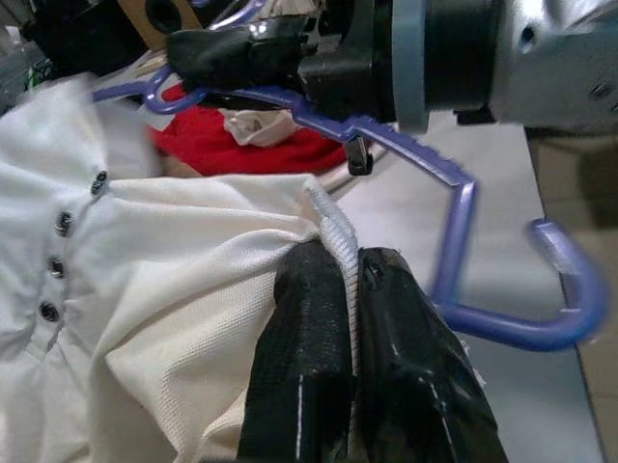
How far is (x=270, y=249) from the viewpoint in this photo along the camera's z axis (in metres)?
0.10

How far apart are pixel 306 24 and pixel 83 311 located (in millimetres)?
135

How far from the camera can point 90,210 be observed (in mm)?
129

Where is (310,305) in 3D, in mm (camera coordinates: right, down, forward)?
(0, 12, 66)

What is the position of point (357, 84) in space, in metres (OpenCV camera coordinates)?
(0.016, -0.052, 0.137)

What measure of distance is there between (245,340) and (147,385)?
0.94 inches

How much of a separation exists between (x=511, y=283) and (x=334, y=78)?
0.16m

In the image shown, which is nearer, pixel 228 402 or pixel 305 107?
pixel 228 402

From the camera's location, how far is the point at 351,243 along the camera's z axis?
8.5 centimetres

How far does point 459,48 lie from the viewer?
129mm

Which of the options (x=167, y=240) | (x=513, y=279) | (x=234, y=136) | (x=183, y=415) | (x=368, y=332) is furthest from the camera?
(x=234, y=136)

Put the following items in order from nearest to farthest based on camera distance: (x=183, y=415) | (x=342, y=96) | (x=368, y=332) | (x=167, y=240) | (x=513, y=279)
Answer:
1. (x=368, y=332)
2. (x=183, y=415)
3. (x=167, y=240)
4. (x=342, y=96)
5. (x=513, y=279)

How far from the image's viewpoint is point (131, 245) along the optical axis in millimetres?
121

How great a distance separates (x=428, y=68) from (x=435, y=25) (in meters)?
0.01

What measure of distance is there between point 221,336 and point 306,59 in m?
0.10

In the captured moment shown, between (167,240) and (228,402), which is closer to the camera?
(228,402)

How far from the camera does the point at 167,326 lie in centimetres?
10.0

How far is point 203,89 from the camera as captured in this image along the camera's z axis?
0.577 ft

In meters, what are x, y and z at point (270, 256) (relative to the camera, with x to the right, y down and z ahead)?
(-0.010, 0.006, 0.095)

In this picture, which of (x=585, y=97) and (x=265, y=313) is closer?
(x=265, y=313)

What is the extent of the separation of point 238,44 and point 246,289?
4.53 inches

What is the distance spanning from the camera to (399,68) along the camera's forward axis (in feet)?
0.43

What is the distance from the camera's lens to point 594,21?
0.356ft
